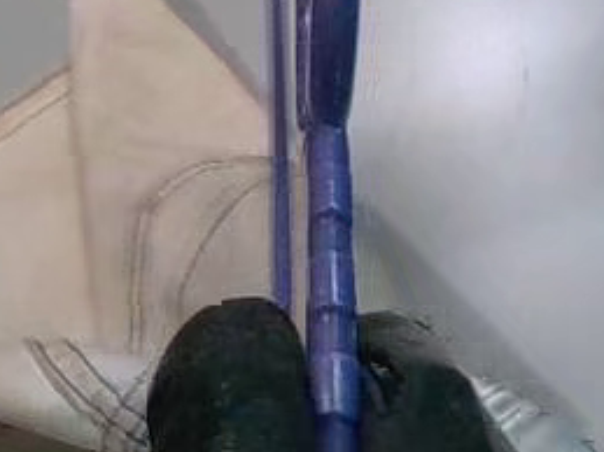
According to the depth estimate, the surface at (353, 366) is 3.2 in from the camera.
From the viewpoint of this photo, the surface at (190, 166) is 16.0 in away.
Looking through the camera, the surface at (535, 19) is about 15.9 in away.
